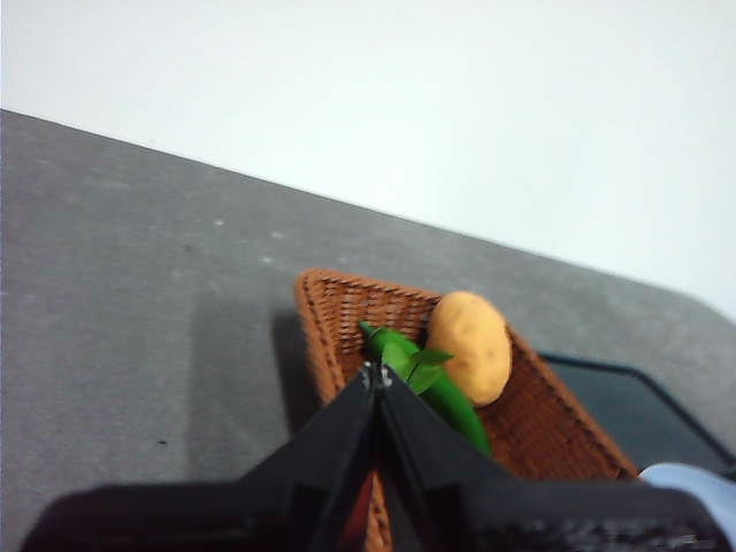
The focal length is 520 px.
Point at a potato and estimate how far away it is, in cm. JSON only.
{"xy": [466, 328], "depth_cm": 38.7}
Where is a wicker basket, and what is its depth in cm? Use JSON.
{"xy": [545, 437], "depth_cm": 36.5}
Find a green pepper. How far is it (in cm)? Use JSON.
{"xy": [443, 396], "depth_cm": 35.7}
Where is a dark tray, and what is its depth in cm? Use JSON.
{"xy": [639, 414], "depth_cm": 53.0}
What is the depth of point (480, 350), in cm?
37.8
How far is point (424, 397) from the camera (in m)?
0.365
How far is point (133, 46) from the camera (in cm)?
61.7
